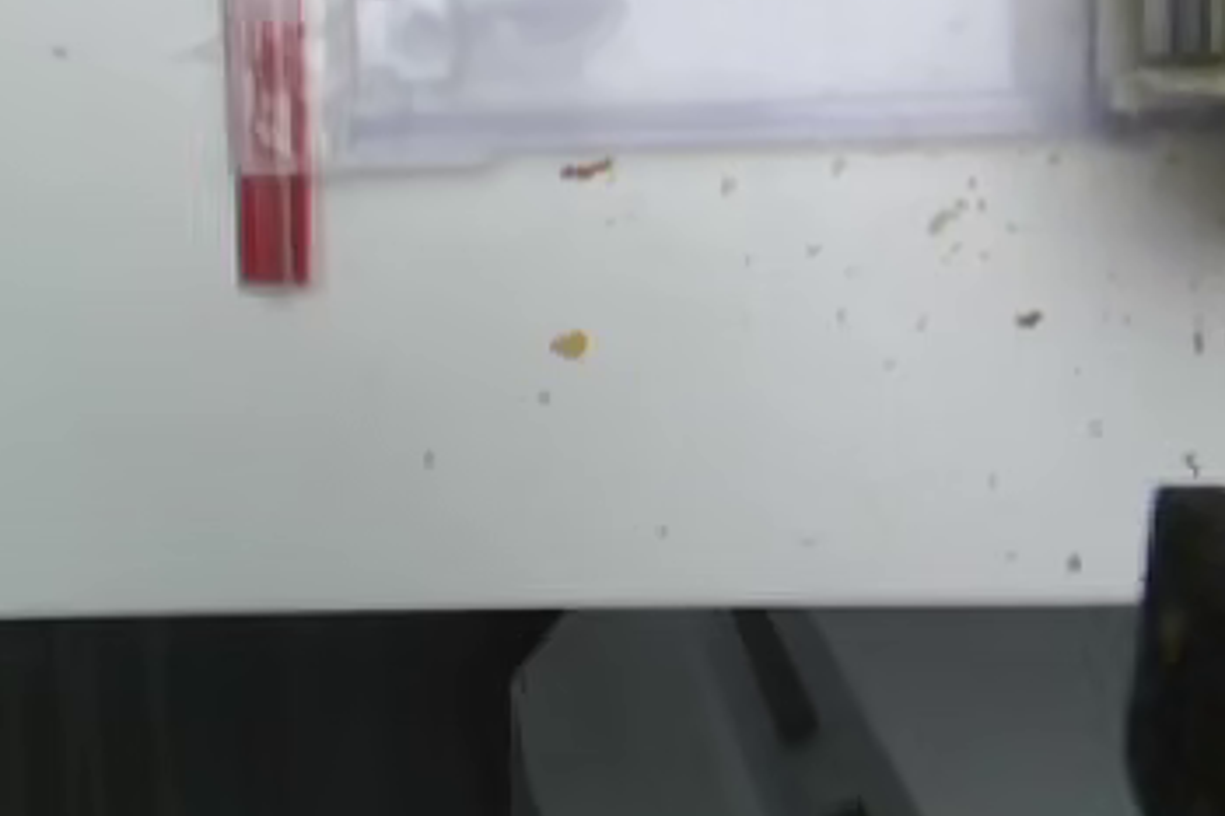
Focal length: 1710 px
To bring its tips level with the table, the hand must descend 12.8 cm.
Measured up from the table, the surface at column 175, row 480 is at 0.0 cm.
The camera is 24.4 cm above the table.
